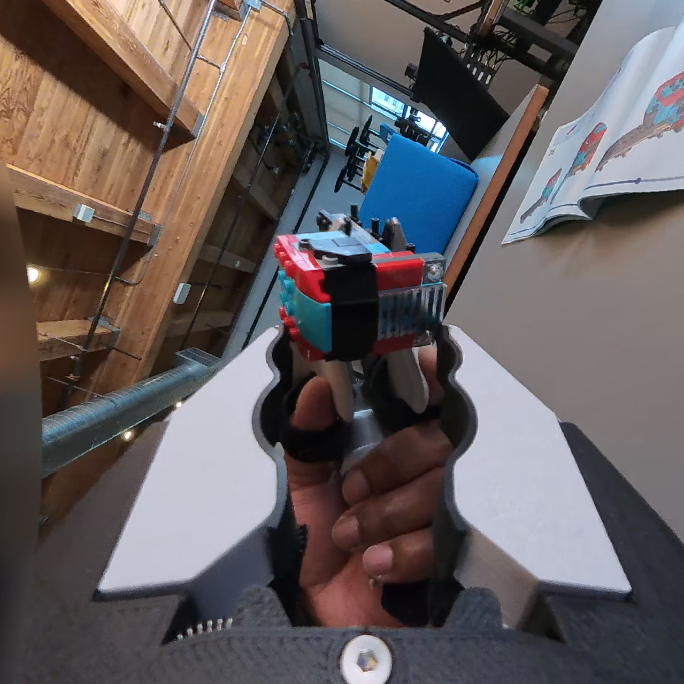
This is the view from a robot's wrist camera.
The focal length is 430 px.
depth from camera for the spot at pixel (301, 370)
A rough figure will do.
205 millimetres.
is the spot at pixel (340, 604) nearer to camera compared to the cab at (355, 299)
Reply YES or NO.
NO.
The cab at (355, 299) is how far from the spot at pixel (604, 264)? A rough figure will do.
197 millimetres.
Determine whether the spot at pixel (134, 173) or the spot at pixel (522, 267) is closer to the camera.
The spot at pixel (522, 267).
